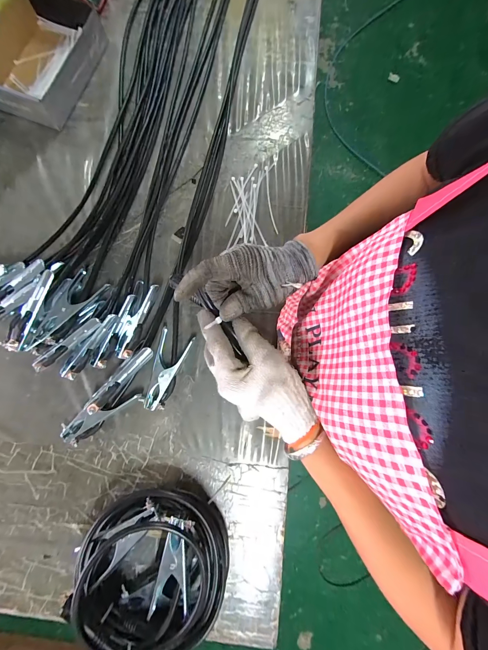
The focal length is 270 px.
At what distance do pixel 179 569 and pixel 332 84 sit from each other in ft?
6.539

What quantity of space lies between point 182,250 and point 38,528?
0.504 meters

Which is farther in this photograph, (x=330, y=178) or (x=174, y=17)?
(x=330, y=178)

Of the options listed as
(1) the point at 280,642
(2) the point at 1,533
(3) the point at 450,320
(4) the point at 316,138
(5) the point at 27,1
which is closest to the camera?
(3) the point at 450,320

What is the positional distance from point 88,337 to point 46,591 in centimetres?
38.2

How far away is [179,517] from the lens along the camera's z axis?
1.341 feet

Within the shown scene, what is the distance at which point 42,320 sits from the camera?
1.392ft

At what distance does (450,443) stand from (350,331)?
9.7 cm

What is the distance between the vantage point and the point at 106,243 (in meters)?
0.493

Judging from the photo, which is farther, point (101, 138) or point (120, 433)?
point (101, 138)

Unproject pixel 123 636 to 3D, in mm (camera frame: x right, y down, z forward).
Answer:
(-162, 410, 391)

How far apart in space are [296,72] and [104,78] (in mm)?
414

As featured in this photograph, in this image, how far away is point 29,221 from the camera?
1.626 feet

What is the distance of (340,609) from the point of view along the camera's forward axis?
1236mm

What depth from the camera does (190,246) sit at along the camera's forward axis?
0.496m

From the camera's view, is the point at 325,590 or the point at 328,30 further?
the point at 328,30

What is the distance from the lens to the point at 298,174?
520 millimetres

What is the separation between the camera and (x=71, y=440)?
436 millimetres

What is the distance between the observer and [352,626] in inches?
48.81

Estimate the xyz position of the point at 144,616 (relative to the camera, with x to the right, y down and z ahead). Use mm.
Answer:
(-141, 401, 407)

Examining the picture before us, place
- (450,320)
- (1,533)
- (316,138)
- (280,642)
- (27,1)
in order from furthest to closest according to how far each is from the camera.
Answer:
(316,138), (280,642), (27,1), (1,533), (450,320)

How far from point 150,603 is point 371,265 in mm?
527

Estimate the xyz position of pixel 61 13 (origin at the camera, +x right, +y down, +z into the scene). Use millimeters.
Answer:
(-392, -671, 507)
